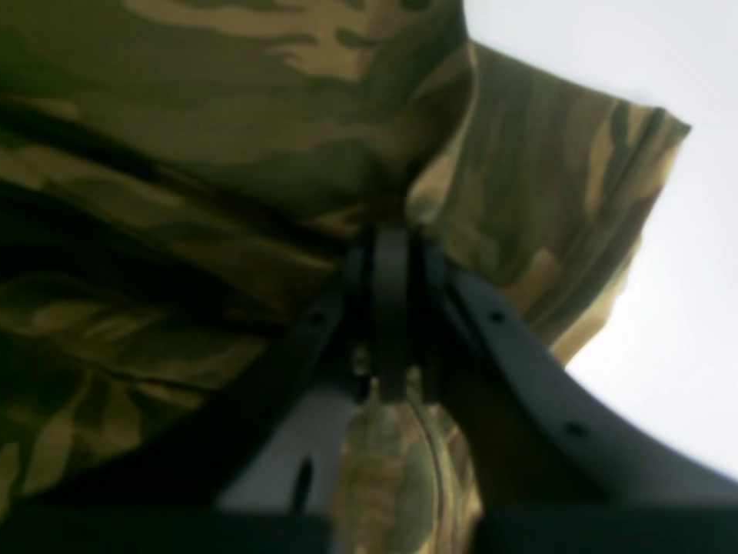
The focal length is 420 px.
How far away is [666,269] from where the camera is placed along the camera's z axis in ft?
0.59

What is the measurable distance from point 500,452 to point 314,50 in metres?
0.12

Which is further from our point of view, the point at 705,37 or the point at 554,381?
the point at 705,37

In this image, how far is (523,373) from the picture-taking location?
0.07 meters

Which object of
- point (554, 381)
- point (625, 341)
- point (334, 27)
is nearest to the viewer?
point (554, 381)

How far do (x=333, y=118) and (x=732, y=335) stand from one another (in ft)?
0.72

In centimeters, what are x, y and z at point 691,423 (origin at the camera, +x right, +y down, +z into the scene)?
(16.9, 7.7, 20.5)

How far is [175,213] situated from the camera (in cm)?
12.7

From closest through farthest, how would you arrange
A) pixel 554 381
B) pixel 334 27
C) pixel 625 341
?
pixel 554 381 → pixel 334 27 → pixel 625 341

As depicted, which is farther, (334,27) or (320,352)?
(334,27)

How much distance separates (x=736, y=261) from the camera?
18.4 centimetres

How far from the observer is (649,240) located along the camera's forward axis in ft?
0.57

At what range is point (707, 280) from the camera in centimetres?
18.5

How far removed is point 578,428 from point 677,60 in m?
0.17

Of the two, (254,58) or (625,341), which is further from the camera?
(625,341)

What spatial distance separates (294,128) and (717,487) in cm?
12.5

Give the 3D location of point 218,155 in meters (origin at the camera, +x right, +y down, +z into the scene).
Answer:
(-0.044, -0.036, 0.128)

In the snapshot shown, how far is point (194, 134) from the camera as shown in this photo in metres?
0.13

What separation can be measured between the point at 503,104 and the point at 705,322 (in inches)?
5.93

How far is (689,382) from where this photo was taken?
0.20 meters

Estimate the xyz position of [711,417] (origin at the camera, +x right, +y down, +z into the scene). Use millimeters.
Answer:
(182, 75, 207)

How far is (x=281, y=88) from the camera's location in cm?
12.7

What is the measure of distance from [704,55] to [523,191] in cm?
10.1
